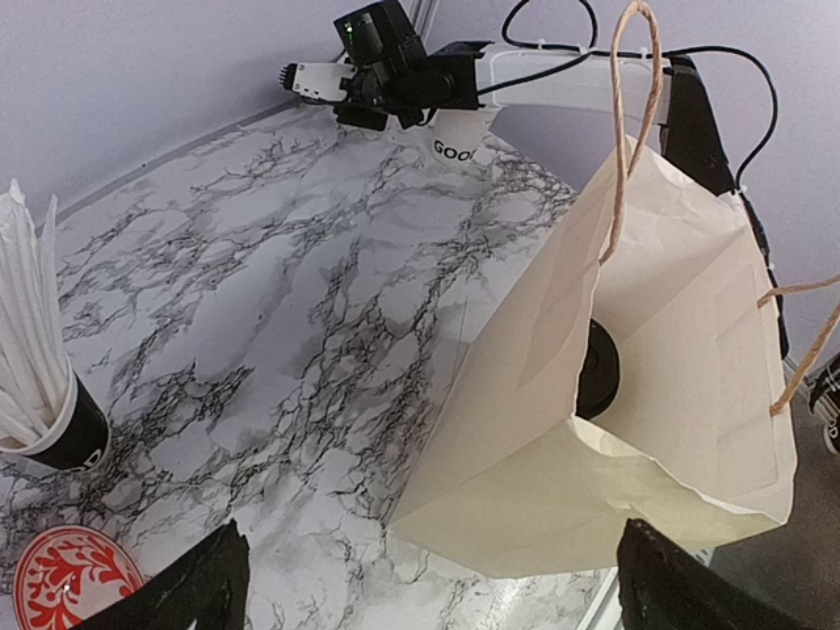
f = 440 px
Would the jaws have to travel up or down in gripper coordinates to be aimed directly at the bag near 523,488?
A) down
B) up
A
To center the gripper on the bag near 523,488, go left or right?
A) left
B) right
B
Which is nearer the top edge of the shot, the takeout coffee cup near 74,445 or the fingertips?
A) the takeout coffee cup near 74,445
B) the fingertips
A
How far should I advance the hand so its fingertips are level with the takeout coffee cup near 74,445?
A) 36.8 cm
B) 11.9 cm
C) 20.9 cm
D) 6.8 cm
B
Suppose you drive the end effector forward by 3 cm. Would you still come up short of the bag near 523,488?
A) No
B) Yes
B
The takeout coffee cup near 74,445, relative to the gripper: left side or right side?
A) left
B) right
A
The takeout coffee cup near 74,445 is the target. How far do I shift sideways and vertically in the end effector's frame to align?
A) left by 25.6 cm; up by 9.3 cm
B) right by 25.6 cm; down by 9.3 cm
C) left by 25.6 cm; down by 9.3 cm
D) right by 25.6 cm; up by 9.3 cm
C
